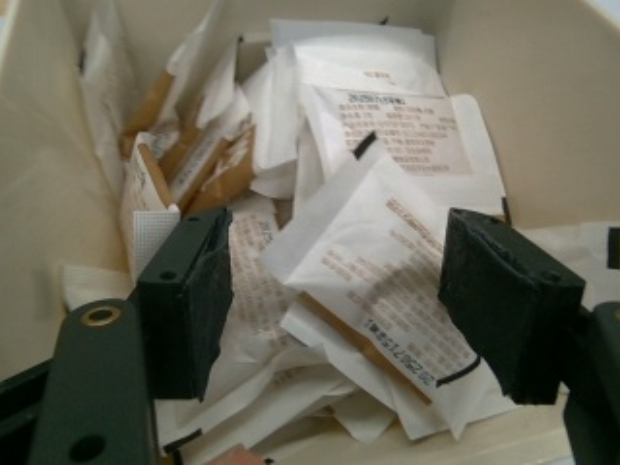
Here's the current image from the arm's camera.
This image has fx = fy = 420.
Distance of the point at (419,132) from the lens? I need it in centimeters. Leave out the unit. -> 13.1
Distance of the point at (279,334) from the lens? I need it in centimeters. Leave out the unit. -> 10.2
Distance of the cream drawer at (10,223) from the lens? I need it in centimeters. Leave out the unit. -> 7.7
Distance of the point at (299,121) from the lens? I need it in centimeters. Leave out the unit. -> 12.0
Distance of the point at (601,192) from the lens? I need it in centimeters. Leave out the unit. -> 10.6
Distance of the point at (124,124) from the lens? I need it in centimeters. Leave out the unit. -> 13.7
